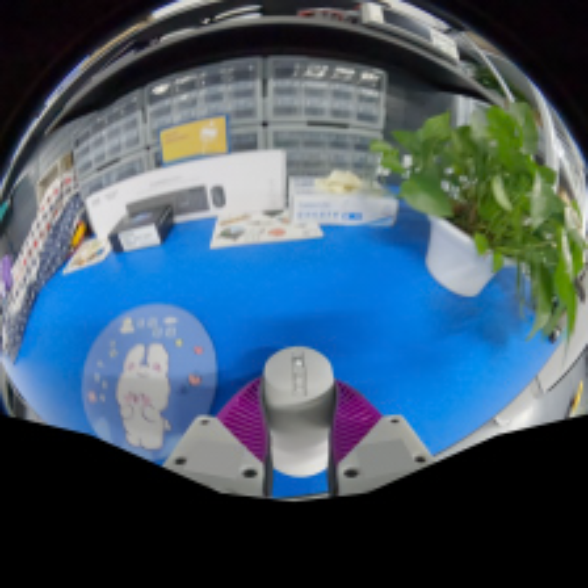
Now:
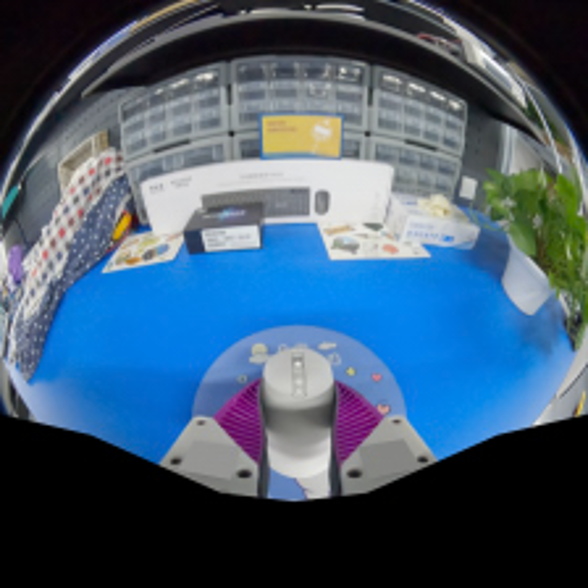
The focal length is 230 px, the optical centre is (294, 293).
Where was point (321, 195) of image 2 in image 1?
[216, 190]
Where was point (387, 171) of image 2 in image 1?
[279, 157]
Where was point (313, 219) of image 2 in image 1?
[213, 212]
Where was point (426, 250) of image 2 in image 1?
[321, 230]
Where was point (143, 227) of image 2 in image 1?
[93, 233]
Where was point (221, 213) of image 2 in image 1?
[136, 218]
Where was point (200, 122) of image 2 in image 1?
[126, 141]
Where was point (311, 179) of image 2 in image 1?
[204, 177]
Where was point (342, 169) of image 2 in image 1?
[232, 163]
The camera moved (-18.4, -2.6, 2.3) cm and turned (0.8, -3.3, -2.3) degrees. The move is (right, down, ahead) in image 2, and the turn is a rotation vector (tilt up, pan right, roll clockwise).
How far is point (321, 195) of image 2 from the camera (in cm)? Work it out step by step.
In image 1: (216, 190)
Lens distortion: too large to triangulate
Estimated depth ≈ 42.3 cm
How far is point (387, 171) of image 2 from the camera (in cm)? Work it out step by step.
In image 1: (279, 157)
Lens distortion: too large to triangulate
Estimated depth ≈ 38.5 cm
